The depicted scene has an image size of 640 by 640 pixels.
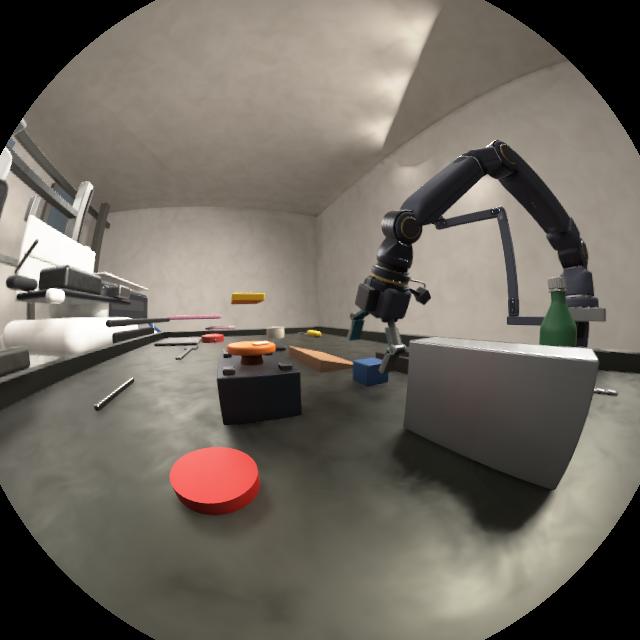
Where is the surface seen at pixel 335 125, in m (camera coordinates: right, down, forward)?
(0.262, -3.290, 2.620)

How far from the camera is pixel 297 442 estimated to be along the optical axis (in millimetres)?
194

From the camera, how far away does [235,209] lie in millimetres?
5477

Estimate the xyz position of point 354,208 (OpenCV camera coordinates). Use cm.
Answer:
(81.7, -264.0, 463.0)

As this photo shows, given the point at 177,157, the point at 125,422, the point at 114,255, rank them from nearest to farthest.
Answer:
1. the point at 125,422
2. the point at 177,157
3. the point at 114,255

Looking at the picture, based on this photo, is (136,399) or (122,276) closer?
(136,399)

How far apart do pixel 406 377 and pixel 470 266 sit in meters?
2.721

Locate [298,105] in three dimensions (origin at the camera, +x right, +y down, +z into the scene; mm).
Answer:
(-328, -3269, 2137)

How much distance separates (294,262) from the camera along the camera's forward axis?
630.3 centimetres

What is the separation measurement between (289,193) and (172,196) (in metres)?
3.210

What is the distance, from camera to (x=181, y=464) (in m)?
0.119

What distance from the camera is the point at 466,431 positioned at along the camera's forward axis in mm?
139

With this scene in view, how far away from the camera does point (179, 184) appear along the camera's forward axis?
3722 millimetres

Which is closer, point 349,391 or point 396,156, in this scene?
point 349,391

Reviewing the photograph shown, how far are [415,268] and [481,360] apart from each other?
347.2cm

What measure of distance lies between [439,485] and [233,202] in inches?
259.79

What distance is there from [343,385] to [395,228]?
0.275 meters

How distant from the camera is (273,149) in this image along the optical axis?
3.210 metres

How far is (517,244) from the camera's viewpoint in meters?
1.637

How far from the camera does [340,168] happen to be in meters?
3.943

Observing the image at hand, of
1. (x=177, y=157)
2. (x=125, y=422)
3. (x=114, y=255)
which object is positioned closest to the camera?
(x=125, y=422)

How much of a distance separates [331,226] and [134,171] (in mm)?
5340
